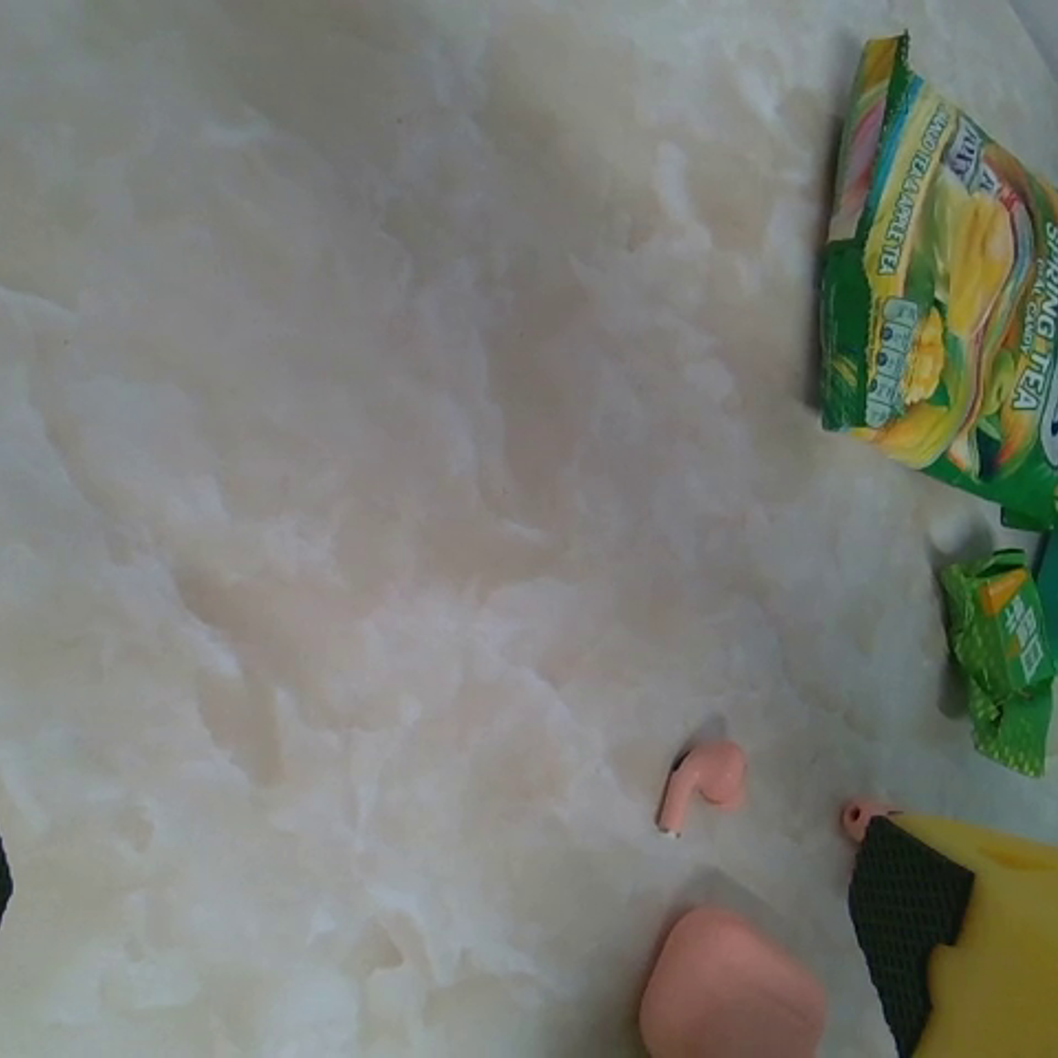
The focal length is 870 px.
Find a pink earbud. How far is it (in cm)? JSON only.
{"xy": [704, 781], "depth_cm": 24.6}
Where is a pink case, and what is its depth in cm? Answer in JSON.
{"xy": [732, 990], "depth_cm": 23.0}
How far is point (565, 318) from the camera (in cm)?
24.0
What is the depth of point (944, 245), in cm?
28.2
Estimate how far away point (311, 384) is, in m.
0.20
